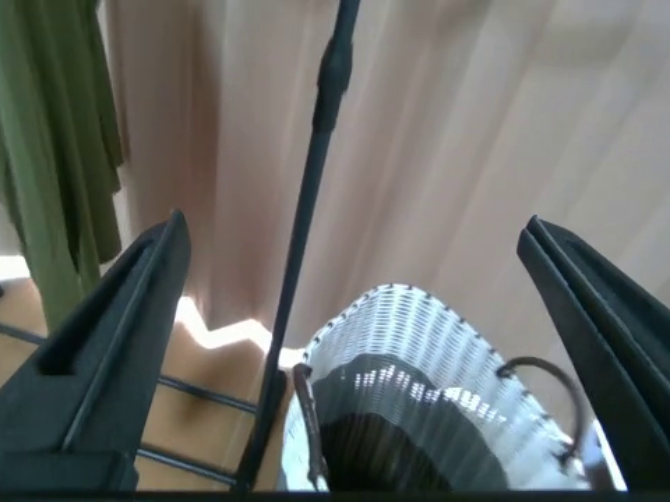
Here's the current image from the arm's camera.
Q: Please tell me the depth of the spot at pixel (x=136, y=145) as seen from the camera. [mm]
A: 755mm
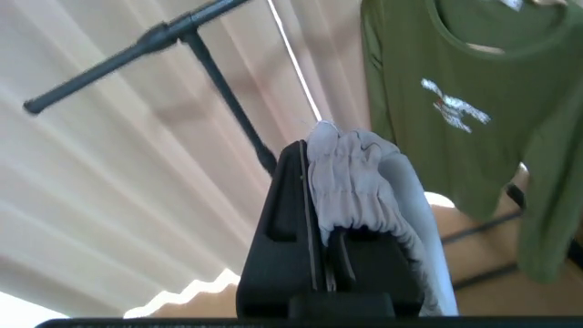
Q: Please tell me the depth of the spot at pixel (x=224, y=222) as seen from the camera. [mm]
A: 1025mm
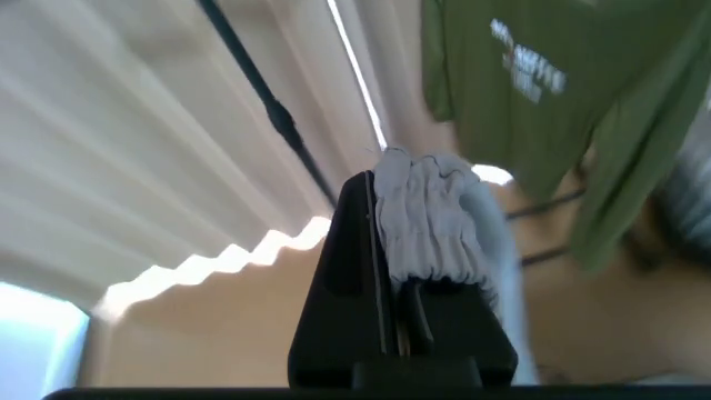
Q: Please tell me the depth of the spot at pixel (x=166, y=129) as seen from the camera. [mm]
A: 768mm
